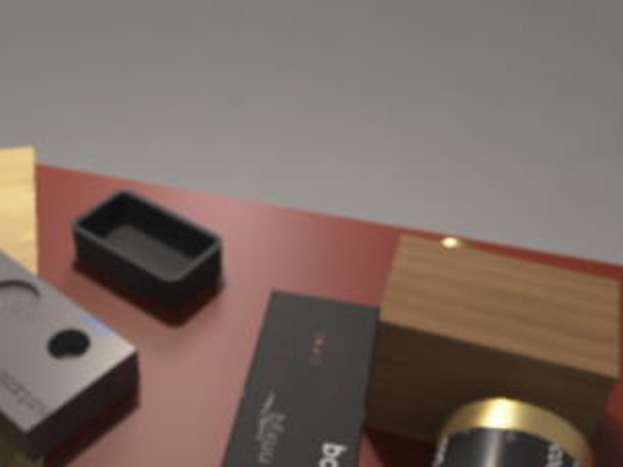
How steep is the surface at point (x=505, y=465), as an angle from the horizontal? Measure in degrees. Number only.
10
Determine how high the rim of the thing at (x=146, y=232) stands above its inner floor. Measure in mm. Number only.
20
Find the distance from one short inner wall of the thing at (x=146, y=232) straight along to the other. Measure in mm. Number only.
80
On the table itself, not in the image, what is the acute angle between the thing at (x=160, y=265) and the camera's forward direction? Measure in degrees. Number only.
59
